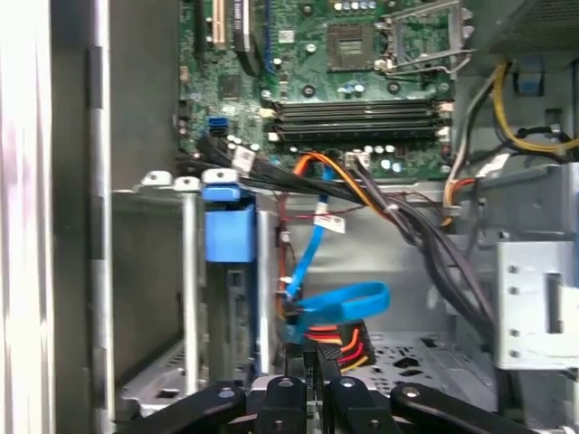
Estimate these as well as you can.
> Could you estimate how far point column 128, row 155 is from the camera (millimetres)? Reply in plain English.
The estimated depth of point column 128, row 155 from the camera is 208 millimetres.
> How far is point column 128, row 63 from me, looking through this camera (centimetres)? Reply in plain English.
Along the camera's viewing axis, point column 128, row 63 is 22 centimetres out.
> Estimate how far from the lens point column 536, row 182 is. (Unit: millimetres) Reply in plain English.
In camera coordinates, point column 536, row 182 has a depth of 192 millimetres.
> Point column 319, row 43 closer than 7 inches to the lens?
no
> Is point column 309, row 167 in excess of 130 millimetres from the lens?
yes
